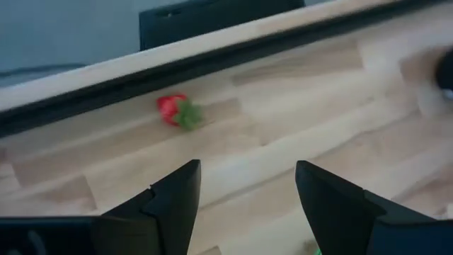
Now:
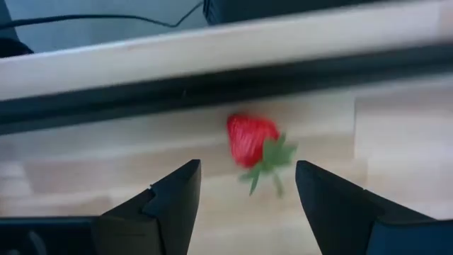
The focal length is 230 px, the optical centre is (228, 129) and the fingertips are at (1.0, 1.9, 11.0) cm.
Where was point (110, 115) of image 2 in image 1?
[78, 110]
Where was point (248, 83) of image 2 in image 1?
[164, 75]
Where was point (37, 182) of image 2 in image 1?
[27, 175]
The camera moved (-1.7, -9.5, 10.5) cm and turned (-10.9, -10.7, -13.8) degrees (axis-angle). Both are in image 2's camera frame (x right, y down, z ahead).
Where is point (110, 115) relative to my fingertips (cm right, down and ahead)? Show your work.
Match in image 1: (78, 110)
Lens distortion: small
Corrected for the turn = (78, 110) rotated by (10.9, 10.7, 13.8) degrees = (141, 40)
Parallax in y = 40 − 115 = -75 px
Pixels from centre = 40 − 129 = -89 px
Depth = (focal length × move down − pixels from centre × move ahead) / parallax = (230 × (-9.5) − (-89) × 10.5) / (-75) = (-2185 − (-934.5)) / (-75) = -1250.5 / (-75) = 16.7 cm
Right of the camera ≈ -8.7 cm
Down from the camera ≈ -1.1 cm
Offset = (right, down, depth) − fingertips = (-8.7, -1.1, 16.7) − (1.0, 1.9, 11.0) = (-9.7, -3.0, 5.7) cm
Between the fingers? no
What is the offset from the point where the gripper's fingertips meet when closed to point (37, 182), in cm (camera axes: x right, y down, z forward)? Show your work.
Match in image 1: (27, 175)
Lens distortion: small
Corrected for the turn = (27, 175) rotated by (10.9, 10.7, 13.8) degrees = (93, 90)
Parallax in y = 90 − 182 = -92 px
Pixels from centre = 90 − 129 = -39 px
Depth = (focal length × move down − pixels from centre × move ahead) / parallax = (230 × (-9.5) − (-39) × 10.5) / (-92) = (-2185 − (-409.5)) / (-92) = -1775.5 / (-92) = 19.3 cm
Right of the camera ≈ -16.3 cm
Down from the camera ≈ 4.5 cm
Offset = (right, down, depth) − fingertips = (-16.3, 4.5, 19.3) − (1.0, 1.9, 11.0) = (-17.3, 2.6, 8.3) cm
Between the fingers? no
